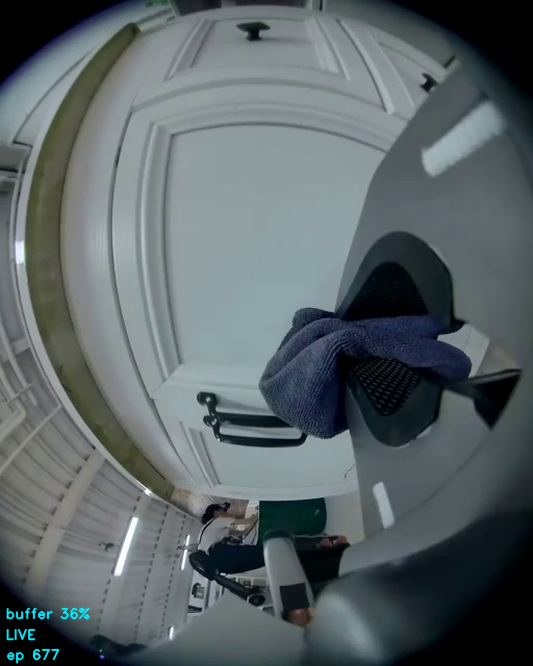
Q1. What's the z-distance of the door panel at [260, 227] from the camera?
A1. 92 millimeters

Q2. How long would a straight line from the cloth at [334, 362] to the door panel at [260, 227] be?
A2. 95 millimeters

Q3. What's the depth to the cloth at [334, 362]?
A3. 81 millimeters

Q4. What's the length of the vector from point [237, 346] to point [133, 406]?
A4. 166 millimeters

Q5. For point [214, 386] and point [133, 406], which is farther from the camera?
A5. point [133, 406]

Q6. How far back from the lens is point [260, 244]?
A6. 96 millimeters

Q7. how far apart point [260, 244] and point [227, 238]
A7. 23 millimeters

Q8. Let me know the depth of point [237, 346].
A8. 123 millimeters

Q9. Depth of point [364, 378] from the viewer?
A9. 73 millimeters

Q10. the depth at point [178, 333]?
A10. 120 millimeters

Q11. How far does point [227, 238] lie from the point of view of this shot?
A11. 94 millimeters

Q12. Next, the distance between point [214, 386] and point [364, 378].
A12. 116 millimeters

